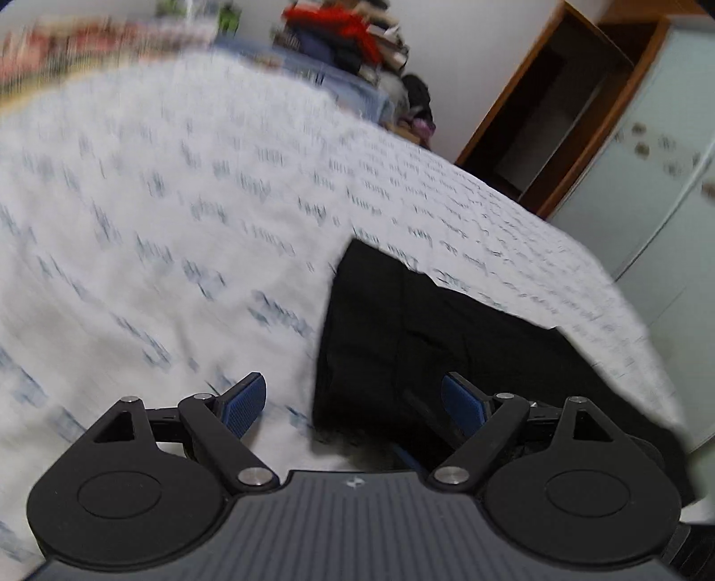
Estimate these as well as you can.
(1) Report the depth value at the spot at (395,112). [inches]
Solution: 82.3
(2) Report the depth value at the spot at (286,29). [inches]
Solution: 65.0
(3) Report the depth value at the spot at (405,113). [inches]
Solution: 86.0
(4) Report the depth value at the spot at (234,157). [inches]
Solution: 12.9
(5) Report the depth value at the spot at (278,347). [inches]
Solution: 7.6
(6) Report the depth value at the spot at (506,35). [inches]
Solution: 74.0
